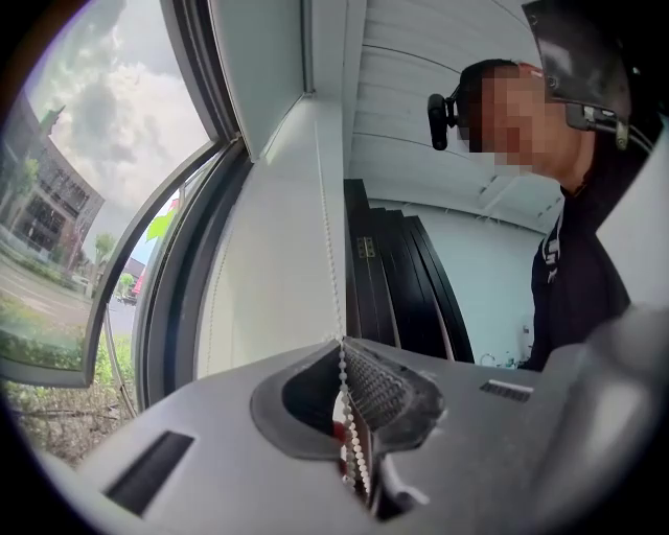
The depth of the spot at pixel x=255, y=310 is 0.22 metres.
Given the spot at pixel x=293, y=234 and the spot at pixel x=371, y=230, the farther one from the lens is the spot at pixel x=371, y=230.
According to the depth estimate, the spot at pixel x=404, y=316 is 0.39 metres from the camera.
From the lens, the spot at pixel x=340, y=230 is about 0.28 metres away.
